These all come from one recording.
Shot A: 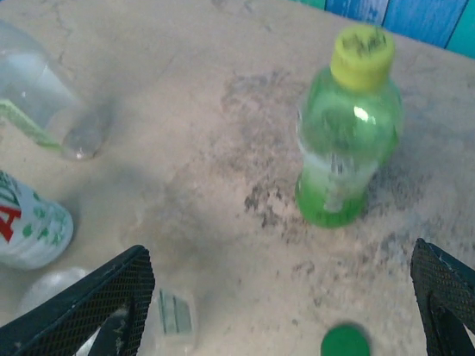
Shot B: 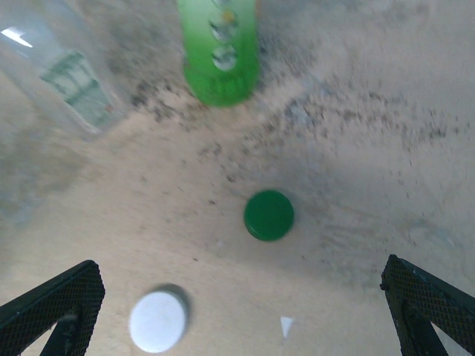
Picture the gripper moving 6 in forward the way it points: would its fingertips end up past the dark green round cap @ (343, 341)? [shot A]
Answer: Yes
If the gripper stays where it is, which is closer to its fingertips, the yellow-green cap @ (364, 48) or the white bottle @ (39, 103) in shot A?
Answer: The yellow-green cap
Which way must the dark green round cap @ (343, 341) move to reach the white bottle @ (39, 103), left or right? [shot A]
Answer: Left
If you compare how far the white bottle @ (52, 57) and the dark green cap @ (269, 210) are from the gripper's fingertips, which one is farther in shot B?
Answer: The white bottle
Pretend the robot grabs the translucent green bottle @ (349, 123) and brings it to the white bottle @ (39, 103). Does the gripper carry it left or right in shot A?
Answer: Left
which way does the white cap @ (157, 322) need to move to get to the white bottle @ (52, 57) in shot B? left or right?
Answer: Left
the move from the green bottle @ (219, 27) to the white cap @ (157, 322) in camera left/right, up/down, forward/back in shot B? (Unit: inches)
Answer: Left: 1.7 in, down: 7.8 in, forward: 0.5 in
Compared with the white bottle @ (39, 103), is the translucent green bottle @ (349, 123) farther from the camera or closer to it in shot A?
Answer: Closer
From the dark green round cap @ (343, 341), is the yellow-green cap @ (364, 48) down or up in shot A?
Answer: Up
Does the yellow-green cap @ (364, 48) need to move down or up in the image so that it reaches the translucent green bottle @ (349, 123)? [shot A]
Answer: Down
